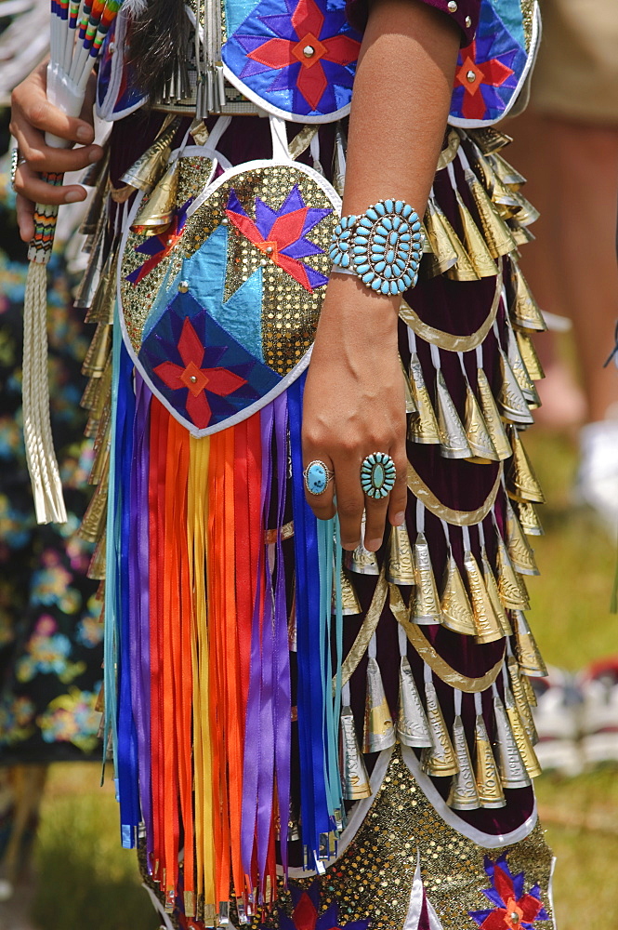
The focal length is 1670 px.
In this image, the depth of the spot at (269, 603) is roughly 1034 mm.
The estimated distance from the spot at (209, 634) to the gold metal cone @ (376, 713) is 115 mm.
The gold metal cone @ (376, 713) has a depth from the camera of 1044 mm.
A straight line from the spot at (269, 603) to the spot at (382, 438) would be 139 mm long.
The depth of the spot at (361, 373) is 956 mm.
